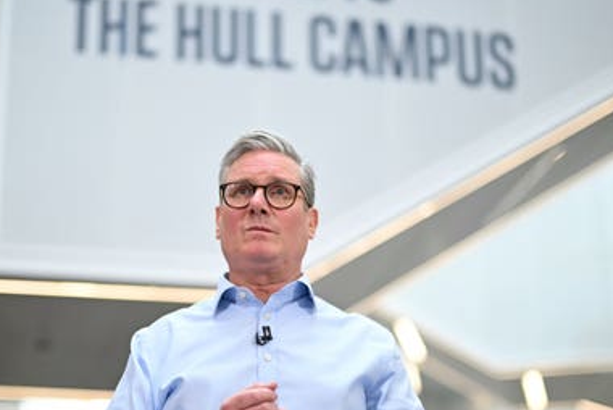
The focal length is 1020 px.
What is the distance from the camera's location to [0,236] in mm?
3850

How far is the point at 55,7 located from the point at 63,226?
904 millimetres

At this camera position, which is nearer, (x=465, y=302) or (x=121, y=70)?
(x=121, y=70)

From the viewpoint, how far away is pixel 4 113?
12.9 ft

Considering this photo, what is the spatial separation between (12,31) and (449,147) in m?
1.83

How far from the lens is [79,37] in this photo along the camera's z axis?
4.10m

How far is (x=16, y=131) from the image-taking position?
3.93m

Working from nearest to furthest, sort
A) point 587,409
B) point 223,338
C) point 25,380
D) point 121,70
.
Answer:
point 223,338 < point 121,70 < point 25,380 < point 587,409

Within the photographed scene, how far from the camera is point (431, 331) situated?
554 centimetres

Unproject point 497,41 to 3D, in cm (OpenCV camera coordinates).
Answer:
(82, -70, 445)

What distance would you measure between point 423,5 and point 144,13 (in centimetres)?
120

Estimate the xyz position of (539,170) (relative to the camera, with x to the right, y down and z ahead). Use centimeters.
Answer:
(103, -15, 458)

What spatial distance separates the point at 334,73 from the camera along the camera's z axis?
169 inches

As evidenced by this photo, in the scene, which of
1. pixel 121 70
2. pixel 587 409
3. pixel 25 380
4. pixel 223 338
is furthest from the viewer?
pixel 587 409

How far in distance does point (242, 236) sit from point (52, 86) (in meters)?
2.67

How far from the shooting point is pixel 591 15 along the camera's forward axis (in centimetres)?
449

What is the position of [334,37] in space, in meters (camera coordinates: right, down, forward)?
(0.12, -0.70, 4.33)

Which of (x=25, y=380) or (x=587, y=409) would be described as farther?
(x=587, y=409)

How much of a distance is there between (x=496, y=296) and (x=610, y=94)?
1.45 m

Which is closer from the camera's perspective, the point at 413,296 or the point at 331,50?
the point at 331,50

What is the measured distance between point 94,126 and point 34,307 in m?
0.85

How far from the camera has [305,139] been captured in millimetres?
4165

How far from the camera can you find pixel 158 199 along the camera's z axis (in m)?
4.02
